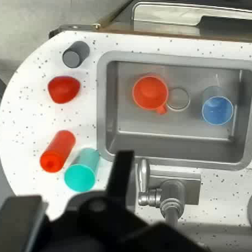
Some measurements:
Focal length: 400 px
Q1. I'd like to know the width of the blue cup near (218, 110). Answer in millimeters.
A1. Something like 47 mm.

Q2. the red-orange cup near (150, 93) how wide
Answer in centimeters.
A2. That'd be about 5.9 cm.

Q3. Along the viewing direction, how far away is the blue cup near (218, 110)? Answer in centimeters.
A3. Close to 63.5 cm.

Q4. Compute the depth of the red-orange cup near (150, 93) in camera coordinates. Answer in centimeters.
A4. Depth: 66.1 cm.

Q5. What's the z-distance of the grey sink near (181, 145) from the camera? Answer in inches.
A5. 27.5 in, roughly.

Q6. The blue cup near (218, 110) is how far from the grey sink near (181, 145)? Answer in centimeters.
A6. 10.6 cm

